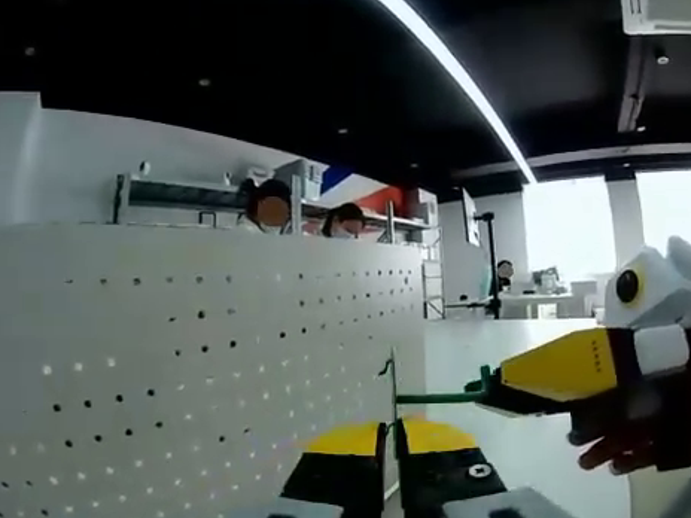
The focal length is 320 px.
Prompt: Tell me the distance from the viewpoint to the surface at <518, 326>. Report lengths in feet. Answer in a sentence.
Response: From the viewpoint of this photo, the surface at <518, 326> is 4.9 ft away.

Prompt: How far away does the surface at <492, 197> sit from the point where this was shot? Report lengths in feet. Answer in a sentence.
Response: Relative to the camera, the surface at <492, 197> sits at a depth of 17.4 ft.

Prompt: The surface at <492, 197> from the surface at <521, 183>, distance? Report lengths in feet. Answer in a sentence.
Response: The real-world distance between the surface at <492, 197> and the surface at <521, 183> is approximately 2.1 ft.

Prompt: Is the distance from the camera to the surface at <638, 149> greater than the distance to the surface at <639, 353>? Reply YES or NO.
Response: YES

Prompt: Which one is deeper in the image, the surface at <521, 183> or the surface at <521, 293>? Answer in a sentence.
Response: Of the surface at <521, 293> and the surface at <521, 183>, the more remote from the camera is the surface at <521, 183>.

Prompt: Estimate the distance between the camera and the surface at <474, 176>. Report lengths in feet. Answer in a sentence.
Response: The camera is separated from the surface at <474, 176> by 17.4 ft.

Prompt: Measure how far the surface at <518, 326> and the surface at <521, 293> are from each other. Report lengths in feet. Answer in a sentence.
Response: The segment joining the surface at <518, 326> and the surface at <521, 293> has a length of 7.6 ft.

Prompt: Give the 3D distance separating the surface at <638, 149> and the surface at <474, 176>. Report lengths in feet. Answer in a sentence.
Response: The vector from the surface at <638, 149> to the surface at <474, 176> has a length of 10.2 ft.

